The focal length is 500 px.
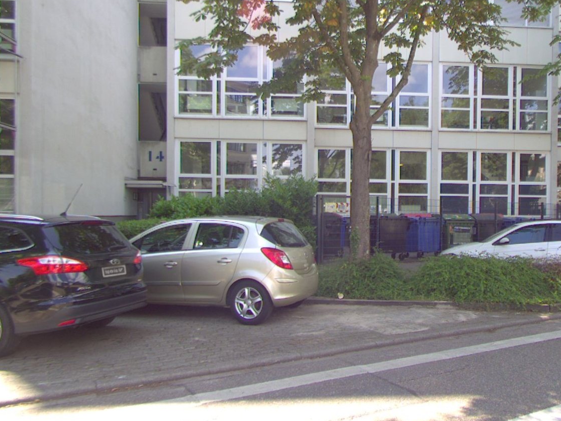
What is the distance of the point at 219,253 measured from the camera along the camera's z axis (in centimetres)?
713

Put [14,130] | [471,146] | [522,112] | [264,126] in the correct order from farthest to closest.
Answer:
[522,112], [471,146], [264,126], [14,130]

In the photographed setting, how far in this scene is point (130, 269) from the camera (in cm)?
614

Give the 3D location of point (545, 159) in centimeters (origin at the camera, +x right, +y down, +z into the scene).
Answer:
(1277, -240, 2280)

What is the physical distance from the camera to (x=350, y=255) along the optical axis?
9820mm

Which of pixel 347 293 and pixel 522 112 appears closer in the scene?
pixel 347 293

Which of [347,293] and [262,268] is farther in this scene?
[347,293]

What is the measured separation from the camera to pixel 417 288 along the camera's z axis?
8593mm

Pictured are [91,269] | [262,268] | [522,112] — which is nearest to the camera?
[91,269]

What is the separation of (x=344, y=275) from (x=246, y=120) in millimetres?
11941

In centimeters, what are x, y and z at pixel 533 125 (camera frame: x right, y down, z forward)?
(1154, -375, 2167)

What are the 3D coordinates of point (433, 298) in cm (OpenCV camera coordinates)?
(254, 142, 807)

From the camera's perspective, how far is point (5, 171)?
517 inches

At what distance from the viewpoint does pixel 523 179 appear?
21140 millimetres

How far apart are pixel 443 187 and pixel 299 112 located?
7050mm

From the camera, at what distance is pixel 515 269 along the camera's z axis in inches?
327

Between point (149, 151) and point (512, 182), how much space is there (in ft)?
51.2

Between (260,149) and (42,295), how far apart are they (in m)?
18.6

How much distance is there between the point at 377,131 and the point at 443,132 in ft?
9.59

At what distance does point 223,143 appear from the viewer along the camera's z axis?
2002 cm

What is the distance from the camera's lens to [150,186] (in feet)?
64.1

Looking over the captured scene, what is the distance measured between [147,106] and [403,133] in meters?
11.5

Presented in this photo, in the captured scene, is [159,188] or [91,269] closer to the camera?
[91,269]
